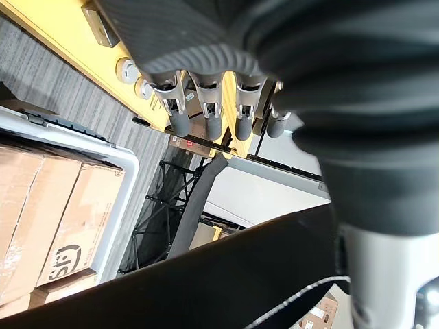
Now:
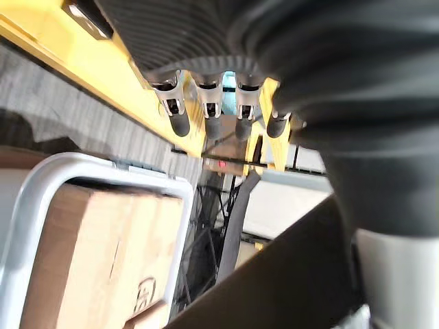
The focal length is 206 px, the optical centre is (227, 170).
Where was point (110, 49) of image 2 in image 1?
out of view
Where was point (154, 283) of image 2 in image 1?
[79, 251]
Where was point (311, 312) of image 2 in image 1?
moved
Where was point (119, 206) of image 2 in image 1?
[24, 164]
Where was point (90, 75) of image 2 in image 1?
[28, 14]
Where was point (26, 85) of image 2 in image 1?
out of view
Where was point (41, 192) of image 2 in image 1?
out of view
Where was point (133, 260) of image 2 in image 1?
[46, 225]
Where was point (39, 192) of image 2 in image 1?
out of view
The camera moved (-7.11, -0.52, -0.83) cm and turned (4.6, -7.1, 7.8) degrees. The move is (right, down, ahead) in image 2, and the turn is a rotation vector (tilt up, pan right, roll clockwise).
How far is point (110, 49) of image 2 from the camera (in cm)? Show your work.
In image 1: out of view, so can't triangulate
Depth ≈ 56.6 cm
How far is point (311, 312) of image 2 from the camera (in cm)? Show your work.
In image 1: it moved, so can't triangulate
Depth ≈ 7.7 cm
